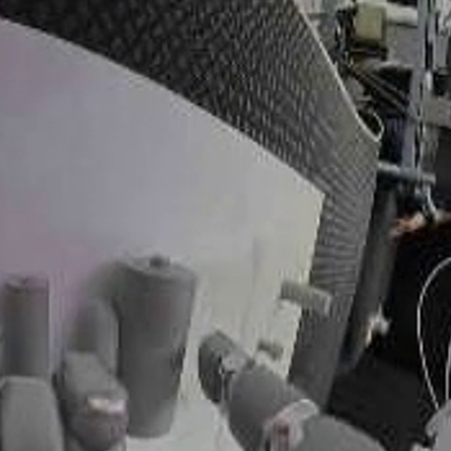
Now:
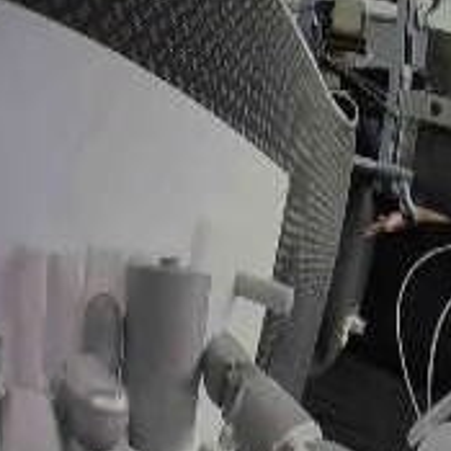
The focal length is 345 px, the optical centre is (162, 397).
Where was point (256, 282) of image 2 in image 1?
[298, 287]
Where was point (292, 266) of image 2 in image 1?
[321, 270]
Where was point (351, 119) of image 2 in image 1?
[376, 134]
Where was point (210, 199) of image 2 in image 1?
[264, 219]
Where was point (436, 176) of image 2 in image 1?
out of view
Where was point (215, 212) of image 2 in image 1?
[267, 230]
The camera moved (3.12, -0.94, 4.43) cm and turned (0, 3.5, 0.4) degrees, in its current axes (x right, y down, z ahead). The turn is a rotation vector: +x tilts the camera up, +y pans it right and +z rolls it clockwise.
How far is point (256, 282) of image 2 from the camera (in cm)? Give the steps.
Same point in image 1: (298, 287)
Lens distortion: too large to triangulate
Depth: about 23.3 cm
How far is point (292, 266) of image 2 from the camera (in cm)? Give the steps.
Same point in image 1: (321, 270)
Lens distortion: too large to triangulate
Depth: about 38.4 cm
